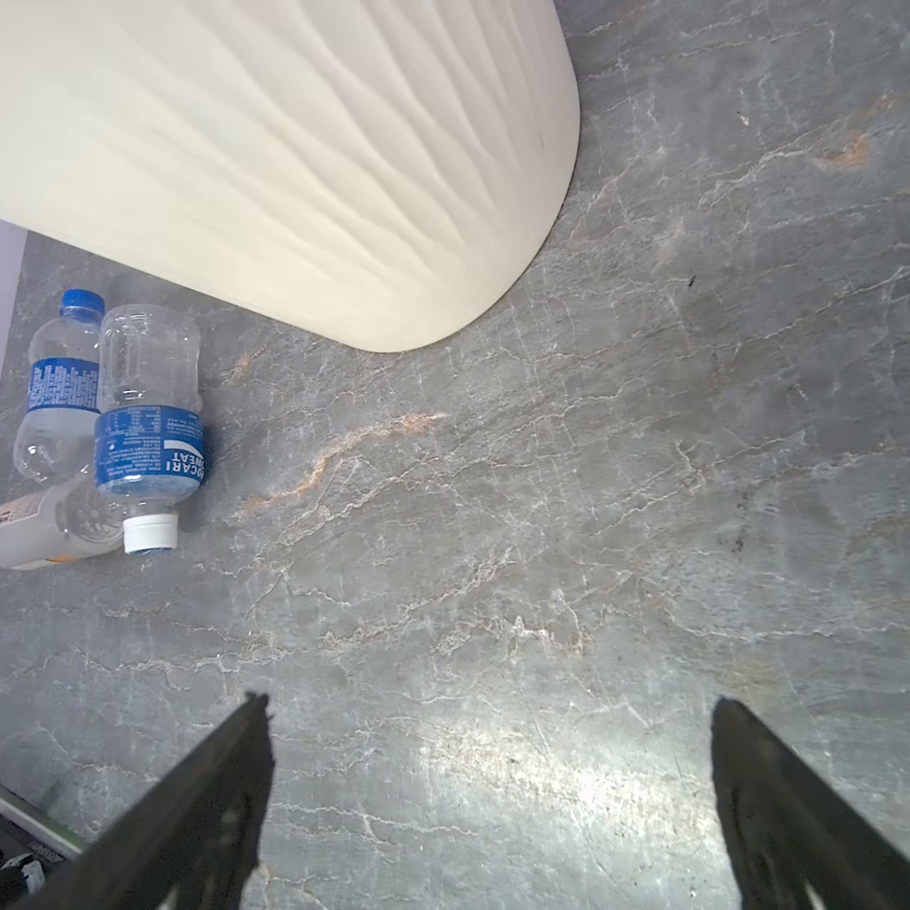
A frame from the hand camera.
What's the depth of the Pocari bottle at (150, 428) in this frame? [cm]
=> 34.1 centimeters
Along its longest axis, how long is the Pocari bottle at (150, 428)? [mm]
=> 162 millimeters
